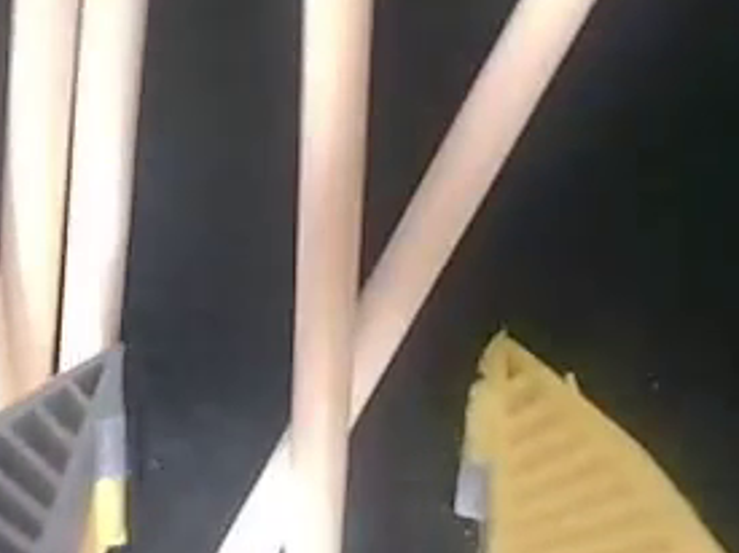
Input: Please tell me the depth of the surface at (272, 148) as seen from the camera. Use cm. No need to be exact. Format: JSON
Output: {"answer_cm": 12}
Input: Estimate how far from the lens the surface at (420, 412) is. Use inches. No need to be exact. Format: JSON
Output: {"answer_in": 5}
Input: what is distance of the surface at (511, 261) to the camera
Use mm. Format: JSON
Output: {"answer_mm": 128}
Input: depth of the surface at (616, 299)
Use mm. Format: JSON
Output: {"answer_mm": 130}
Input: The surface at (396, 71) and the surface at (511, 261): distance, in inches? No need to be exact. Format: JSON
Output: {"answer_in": 1}
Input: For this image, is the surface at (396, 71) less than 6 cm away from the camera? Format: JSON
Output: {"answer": false}
